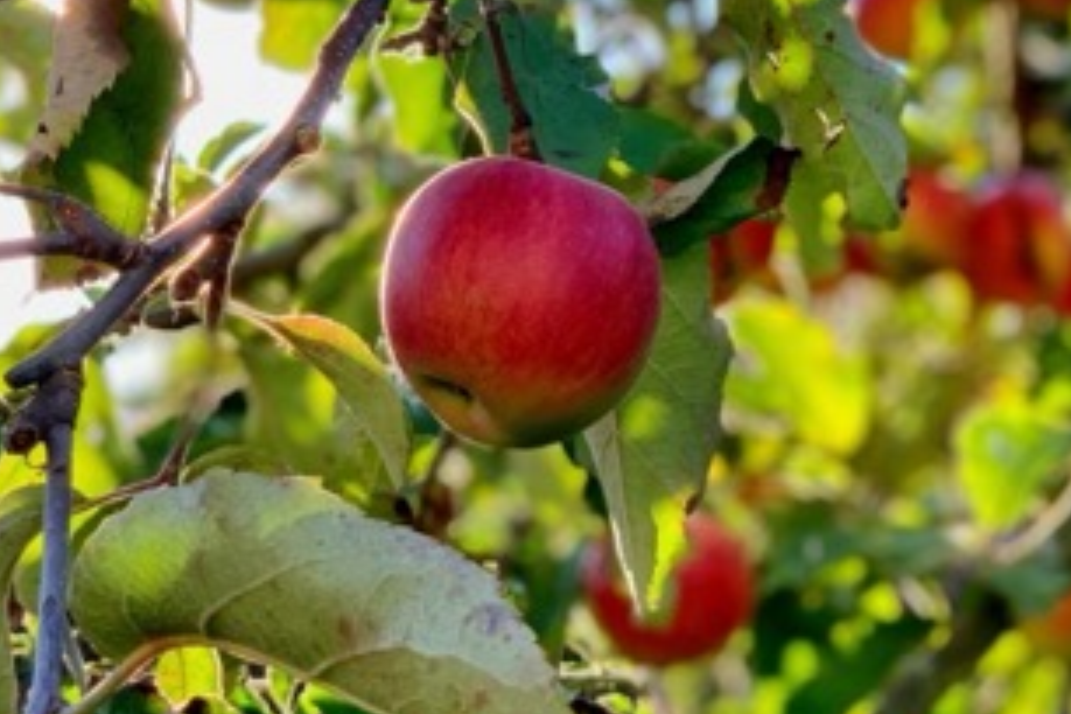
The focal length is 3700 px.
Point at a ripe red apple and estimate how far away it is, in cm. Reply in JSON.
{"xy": [519, 299], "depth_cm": 83.2}
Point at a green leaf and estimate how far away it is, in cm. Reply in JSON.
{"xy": [351, 628], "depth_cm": 74.1}
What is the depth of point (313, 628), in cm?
74.6
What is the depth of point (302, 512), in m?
0.743
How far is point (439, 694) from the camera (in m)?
0.738
